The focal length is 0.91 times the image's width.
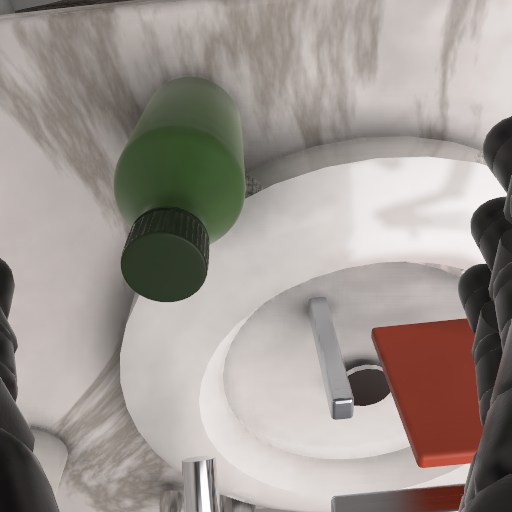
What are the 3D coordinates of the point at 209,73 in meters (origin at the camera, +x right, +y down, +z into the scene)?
(-0.031, -0.123, 0.315)

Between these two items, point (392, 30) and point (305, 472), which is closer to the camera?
point (392, 30)

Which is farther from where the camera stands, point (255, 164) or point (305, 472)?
point (305, 472)

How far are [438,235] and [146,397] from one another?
274 mm

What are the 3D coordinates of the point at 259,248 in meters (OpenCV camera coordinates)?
(0.002, -0.005, 0.324)

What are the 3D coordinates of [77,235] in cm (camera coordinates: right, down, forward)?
(-14.4, -1.7, 37.8)

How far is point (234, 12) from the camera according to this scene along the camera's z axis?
29.5 cm

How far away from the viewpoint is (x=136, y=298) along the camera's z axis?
374 millimetres

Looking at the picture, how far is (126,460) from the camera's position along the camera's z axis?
546 mm

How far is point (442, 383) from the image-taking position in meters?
0.304

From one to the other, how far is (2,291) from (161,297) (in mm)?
72

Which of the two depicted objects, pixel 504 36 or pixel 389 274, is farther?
pixel 389 274

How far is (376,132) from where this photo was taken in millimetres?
343

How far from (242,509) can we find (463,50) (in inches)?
19.57

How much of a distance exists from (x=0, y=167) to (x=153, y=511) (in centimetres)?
48.1

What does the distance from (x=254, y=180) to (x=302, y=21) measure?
10.7cm

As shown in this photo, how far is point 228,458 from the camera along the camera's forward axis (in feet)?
1.480

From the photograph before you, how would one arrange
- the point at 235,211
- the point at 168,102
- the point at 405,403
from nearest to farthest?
the point at 235,211, the point at 168,102, the point at 405,403

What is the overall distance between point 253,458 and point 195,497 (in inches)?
6.80

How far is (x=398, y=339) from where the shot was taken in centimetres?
34.0

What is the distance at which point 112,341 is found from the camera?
17.44 inches

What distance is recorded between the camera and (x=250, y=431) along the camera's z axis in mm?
475

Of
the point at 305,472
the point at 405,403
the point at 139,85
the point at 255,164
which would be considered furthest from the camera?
the point at 305,472
